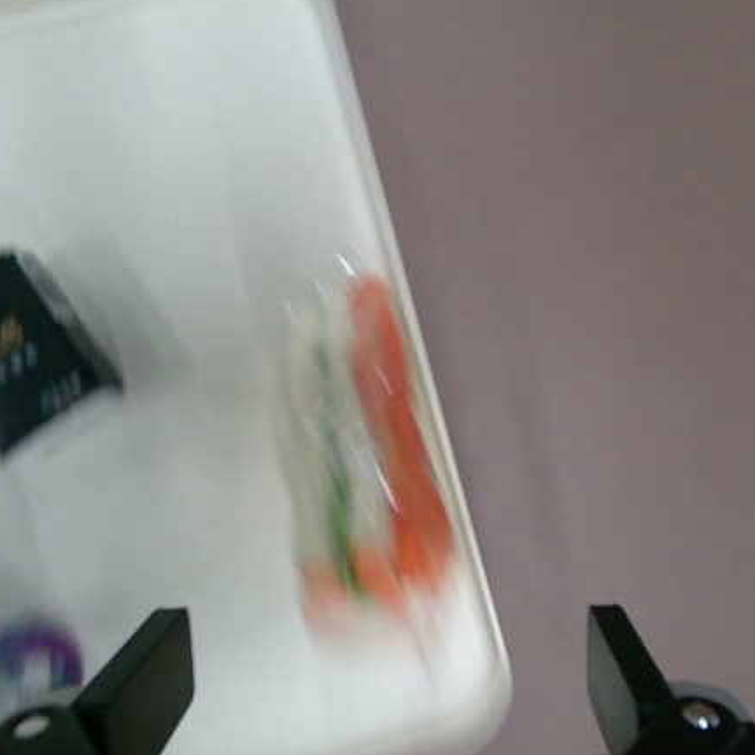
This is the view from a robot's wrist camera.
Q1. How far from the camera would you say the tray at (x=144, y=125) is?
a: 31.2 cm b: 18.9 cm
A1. a

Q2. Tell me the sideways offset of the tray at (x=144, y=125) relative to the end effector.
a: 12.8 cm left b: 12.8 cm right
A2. a

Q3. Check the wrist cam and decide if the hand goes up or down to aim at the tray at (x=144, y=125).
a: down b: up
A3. b

